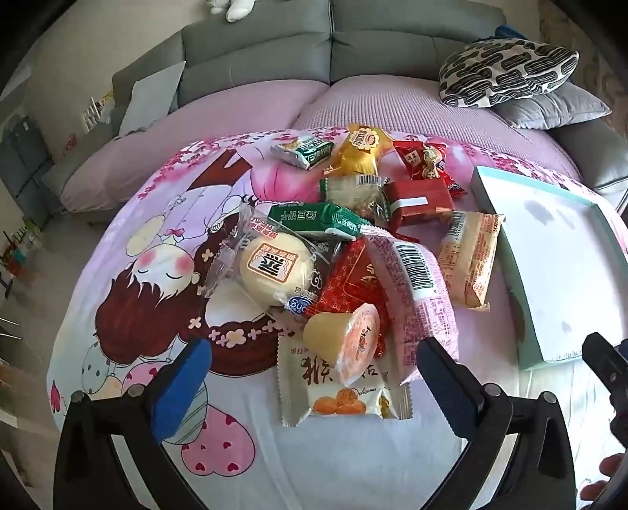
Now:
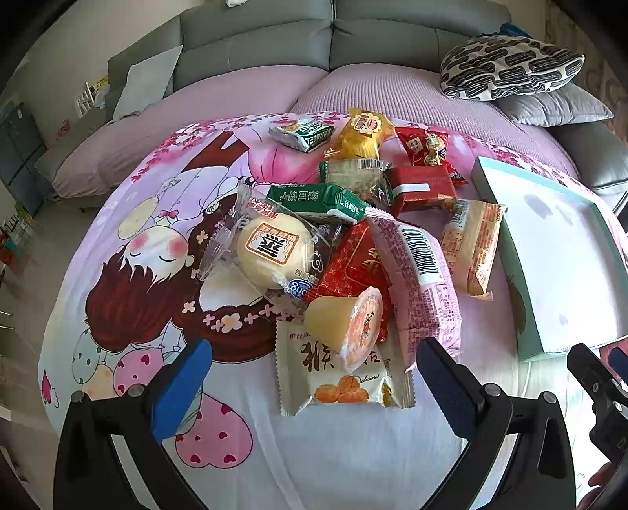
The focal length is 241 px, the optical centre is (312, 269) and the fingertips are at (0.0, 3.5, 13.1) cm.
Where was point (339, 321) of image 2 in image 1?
[334, 336]
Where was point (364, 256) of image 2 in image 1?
[363, 272]
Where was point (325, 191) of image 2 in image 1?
[323, 210]
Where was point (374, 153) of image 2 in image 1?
[372, 169]
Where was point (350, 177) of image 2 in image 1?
[349, 194]
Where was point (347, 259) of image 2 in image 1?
[346, 276]
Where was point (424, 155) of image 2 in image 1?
[422, 168]
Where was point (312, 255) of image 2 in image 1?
[311, 273]
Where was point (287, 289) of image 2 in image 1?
[287, 306]
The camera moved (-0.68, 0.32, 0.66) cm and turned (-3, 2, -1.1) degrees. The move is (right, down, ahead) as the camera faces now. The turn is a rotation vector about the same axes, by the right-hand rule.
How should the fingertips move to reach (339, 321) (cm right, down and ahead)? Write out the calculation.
In image 1: (334, 336)
Lens distortion: small
Without the rotation = (334, 336) rotated by (3, -2, 1.1) degrees = (324, 323)
Shift in x = 324 − 339 = -15 px
Pixels from centre = 324 − 312 = 12 px
Depth = (focal length × move right − pixels from centre × move ahead) ÷ shift = (241 × (-0.68) − 12 × 0.66) ÷ (-15) = (-163.88 − 7.92) ÷ (-15) = -171.8 ÷ (-15) = 11.5 cm
Right of the camera = (x − centre x) × depth ÷ focal length = (339 − 312) × 11.5 ÷ 241 = 1.3 cm
Down from the camera = (y − centre y) × depth ÷ focal length = (321 − 269) × 11.5 ÷ 241 = 2.5 cm
From the fingertips = (right, down, depth) − fingertips = (1.3, 2.5, 11.5) − (0.0, 3.5, 13.1) = (1.3, -1.0, -1.6) cm
Between the fingers? maybe
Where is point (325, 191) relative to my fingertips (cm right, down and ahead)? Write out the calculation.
In image 1: (323, 210)
Lens distortion: small
Without the rotation = (323, 210) rotated by (3, -2, 1.1) degrees = (316, 197)
Shift in x = 316 − 325 = -9 px, too small to triangulate
Estimated depth ≈ 16.8 cm
Right of the camera ≈ 0.9 cm
Down from the camera ≈ -5.7 cm
From the fingertips = (right, down, depth) − fingertips = (0.9, -5.7, 16.8) − (0.0, 3.5, 13.1) = (0.9, -9.2, 3.7) cm
Between the fingers? no
